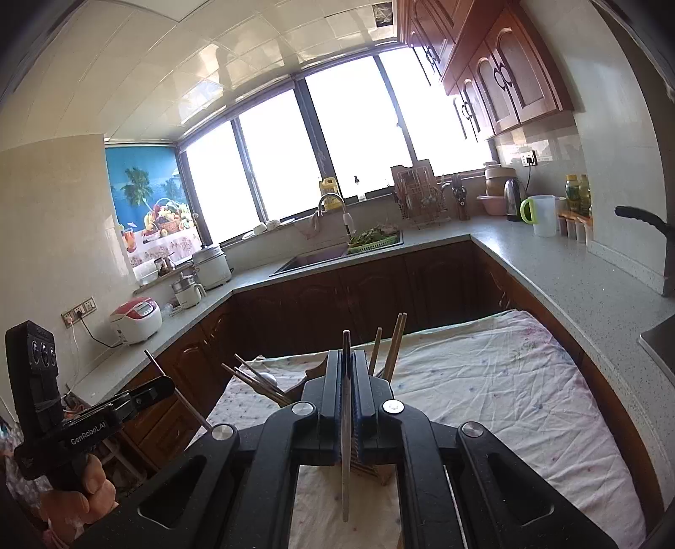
(1) Distance of the surface at (315, 171) from the lens in m? Number only.
Solution: 1.91
(2) What's the camera's distance to the surface at (347, 221) in m? Number only.
Solution: 1.67
(3) the depth at the surface at (385, 332) in m? Number only.
Solution: 1.46
